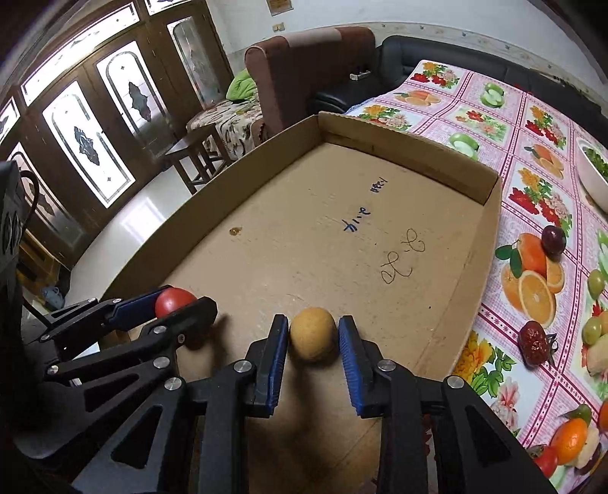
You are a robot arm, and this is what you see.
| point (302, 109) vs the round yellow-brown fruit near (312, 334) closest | the round yellow-brown fruit near (312, 334) |
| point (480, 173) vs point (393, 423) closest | point (393, 423) |
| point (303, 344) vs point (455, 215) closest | point (303, 344) |
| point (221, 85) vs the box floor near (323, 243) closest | the box floor near (323, 243) |
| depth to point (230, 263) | 6.7 in |
